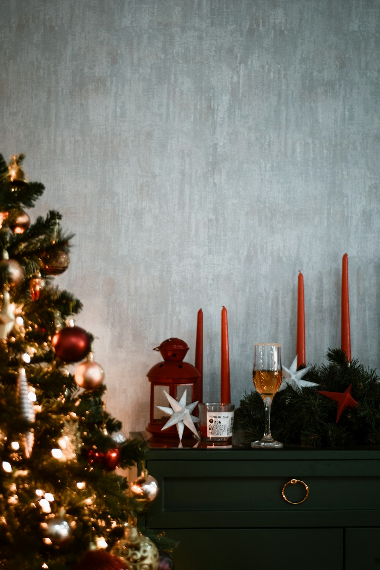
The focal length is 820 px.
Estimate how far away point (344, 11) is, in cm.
197.5
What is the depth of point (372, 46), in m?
1.97
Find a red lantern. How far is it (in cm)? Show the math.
Pixel: (171, 385)
Opposite edges: (163, 436), (178, 339)
Span in the image = √((178 - 163)² + (436 - 339)²) = 98 px
Real span ≈ 20.2 cm
Depth = focal length · real span / span in the image = 820 · 20.2 / 98 = 169.0 cm
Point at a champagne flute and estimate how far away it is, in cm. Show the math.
Pixel: (266, 385)
Opposite edges: (268, 342), (268, 447)
Span in the image = 447 - 342 = 105 px
Real span ≈ 20.4 cm
Depth = focal length · real span / span in the image = 820 · 20.4 / 105 = 159.3 cm
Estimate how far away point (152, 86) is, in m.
1.92
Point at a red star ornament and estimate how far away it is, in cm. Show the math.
Pixel: (341, 400)
Opposite edges: (317, 390), (355, 406)
Span in the image = √((355 - 317)² + (406 - 390)²) = 41 px
Real span ≈ 8.1 cm
Depth = focal length · real span / span in the image = 820 · 8.1 / 41 = 162.0 cm
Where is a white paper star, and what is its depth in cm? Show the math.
Pixel: (180, 414)
Opposite edges: (166, 392), (198, 437)
Span in the image = √((198 - 166)² + (437 - 392)²) = 55 px
Real span ≈ 11.1 cm
Depth = focal length · real span / span in the image = 820 · 11.1 / 55 = 165.5 cm
